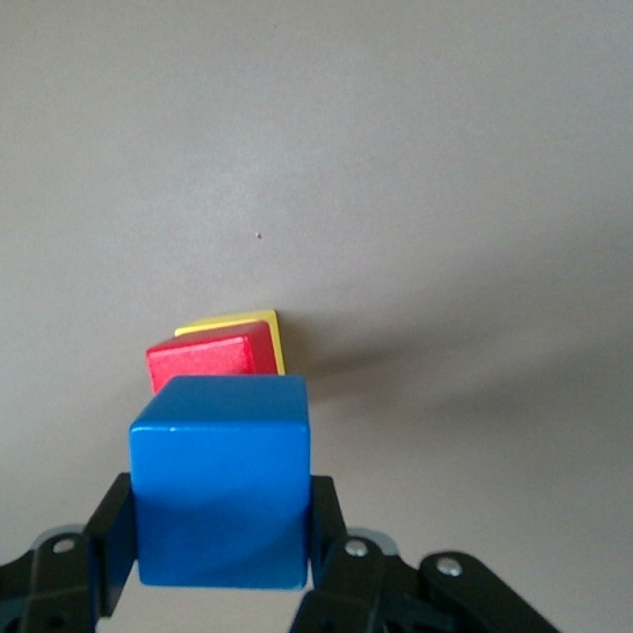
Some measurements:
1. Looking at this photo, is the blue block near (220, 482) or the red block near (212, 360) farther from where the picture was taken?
The red block
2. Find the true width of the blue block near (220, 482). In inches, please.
1.9 in
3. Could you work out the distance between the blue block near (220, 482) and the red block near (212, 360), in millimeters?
85 mm
